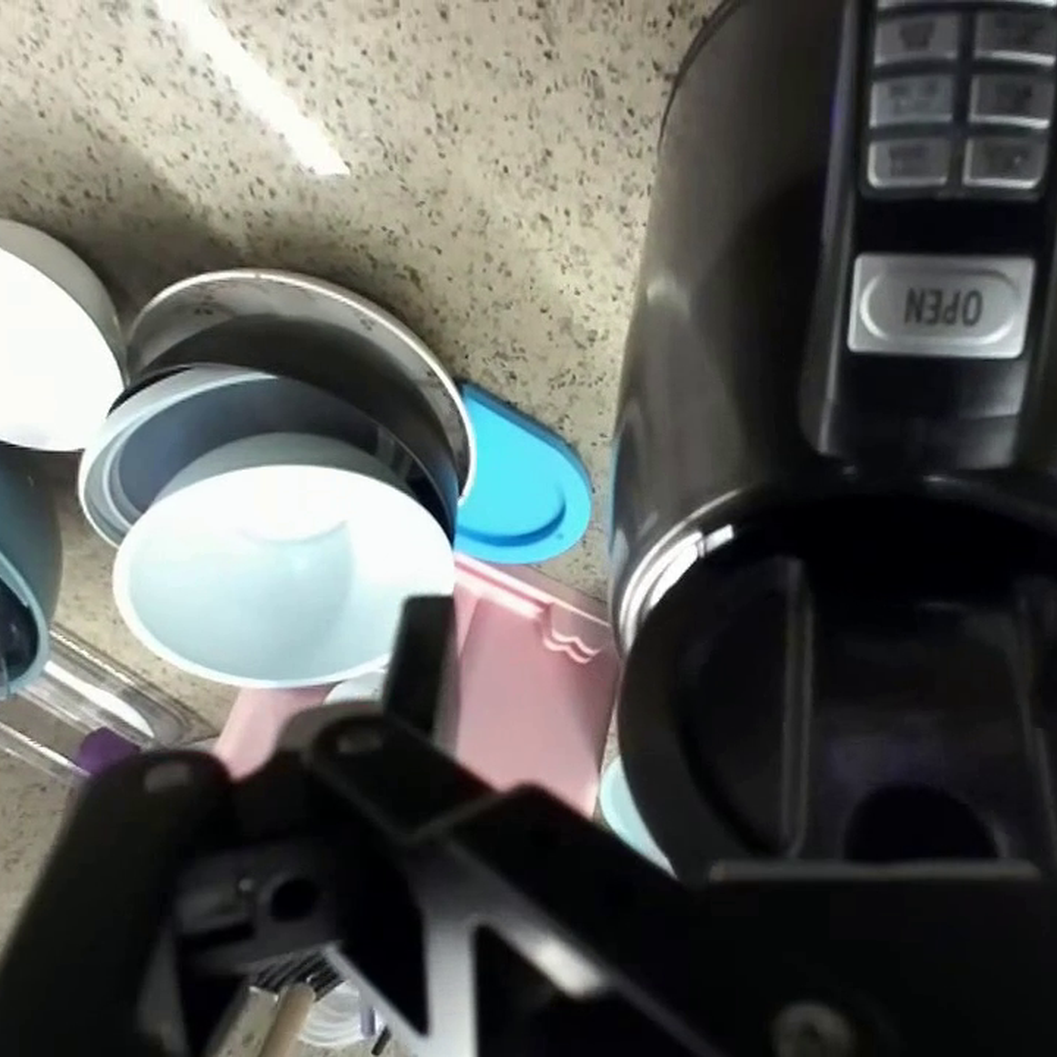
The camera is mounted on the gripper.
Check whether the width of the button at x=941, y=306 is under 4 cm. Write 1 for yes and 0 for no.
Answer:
1
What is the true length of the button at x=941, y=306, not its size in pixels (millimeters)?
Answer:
It's 31 mm long.
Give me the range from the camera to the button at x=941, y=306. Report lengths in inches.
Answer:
I'd estimate 7.9 in.
